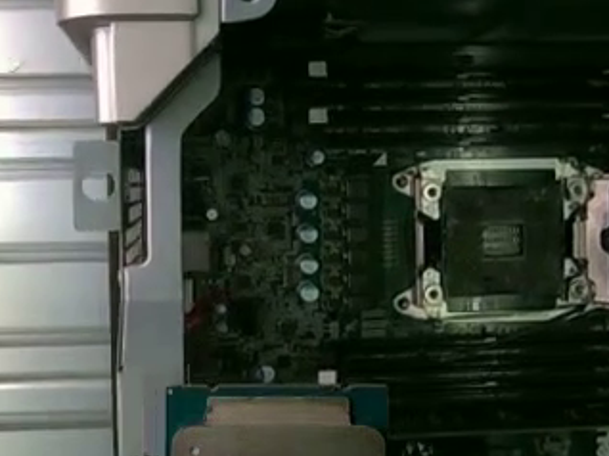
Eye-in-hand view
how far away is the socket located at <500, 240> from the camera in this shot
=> ~0.362 meters.
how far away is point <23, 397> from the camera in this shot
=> ~0.351 meters.
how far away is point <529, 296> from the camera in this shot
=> ~0.366 meters.
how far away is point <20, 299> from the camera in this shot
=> ~0.349 meters.
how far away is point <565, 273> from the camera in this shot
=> ~0.368 meters.
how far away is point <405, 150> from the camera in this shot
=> ~0.354 meters.
